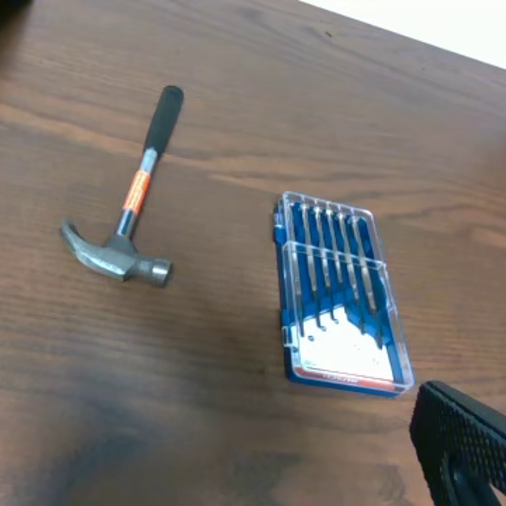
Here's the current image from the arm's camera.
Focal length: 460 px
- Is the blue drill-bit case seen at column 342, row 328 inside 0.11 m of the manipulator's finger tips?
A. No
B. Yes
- A
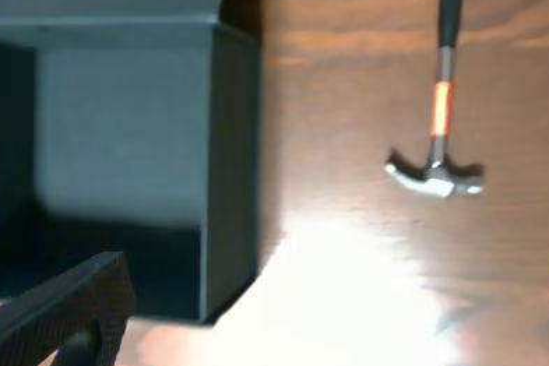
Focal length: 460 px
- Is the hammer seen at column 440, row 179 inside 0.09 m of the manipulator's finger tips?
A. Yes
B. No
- B
